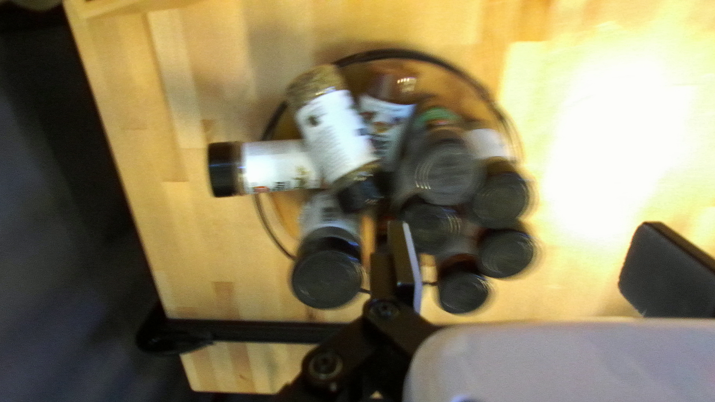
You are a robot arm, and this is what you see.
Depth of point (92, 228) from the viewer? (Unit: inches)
22.6 inches

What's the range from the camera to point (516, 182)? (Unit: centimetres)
25.5 centimetres

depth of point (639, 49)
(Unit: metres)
0.327 metres

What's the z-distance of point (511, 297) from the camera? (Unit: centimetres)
47.4 centimetres

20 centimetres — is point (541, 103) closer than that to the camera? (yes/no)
No

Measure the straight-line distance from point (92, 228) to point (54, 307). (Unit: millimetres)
118 millimetres

